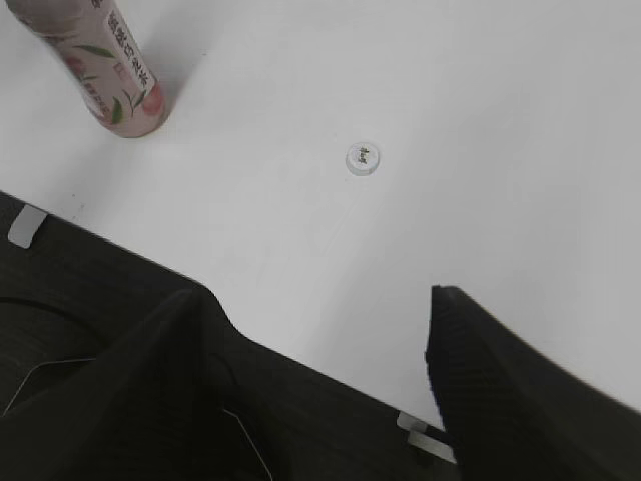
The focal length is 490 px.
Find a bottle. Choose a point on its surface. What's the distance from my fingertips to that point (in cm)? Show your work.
Where the fingertips would meet: at (317, 325), depth ~ 12.1 cm
Bottle: at (87, 34), depth ~ 33.7 cm
Forward = object depth - fingertip depth = 33.7 - 12.1 = 21.6 cm
Right of the fingertips ~ -15.8 cm
Down from the fingertips ~ -15.3 cm
Total distance = sqrt(forward**2 + right**2 + down**2) = sqrt(21.6**2 + (-15.8)**2 + (-15.3)**2) = 30.8 cm
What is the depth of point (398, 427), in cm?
110.5
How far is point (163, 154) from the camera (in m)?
0.456
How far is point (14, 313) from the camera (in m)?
1.166
